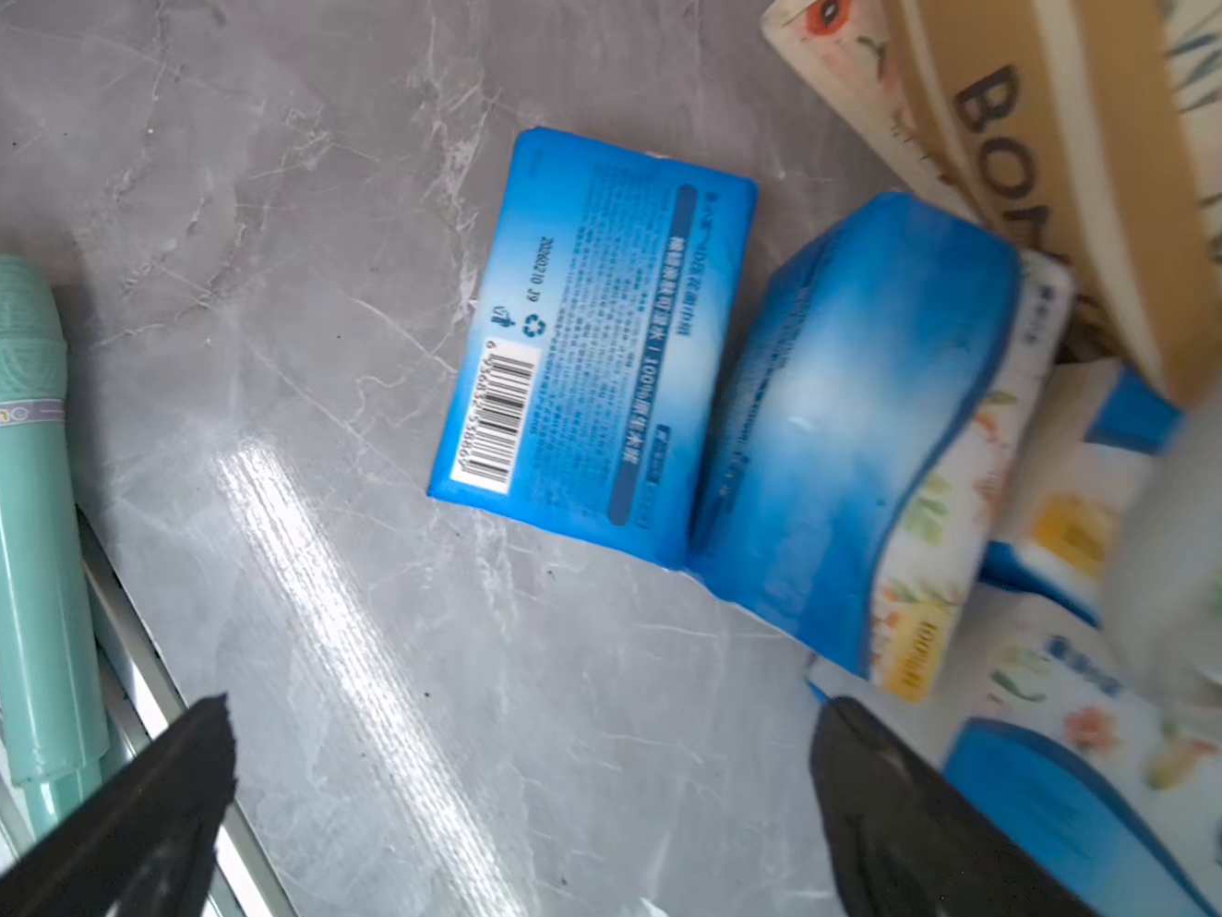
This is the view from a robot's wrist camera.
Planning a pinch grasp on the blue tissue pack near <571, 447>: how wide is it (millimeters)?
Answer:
84 mm
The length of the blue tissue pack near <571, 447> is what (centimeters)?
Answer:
12.6 cm
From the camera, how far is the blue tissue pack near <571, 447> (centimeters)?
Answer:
20.2 cm
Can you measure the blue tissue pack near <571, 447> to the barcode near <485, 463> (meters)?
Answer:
0.029 m
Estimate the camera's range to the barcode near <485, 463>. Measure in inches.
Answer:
8.0 in
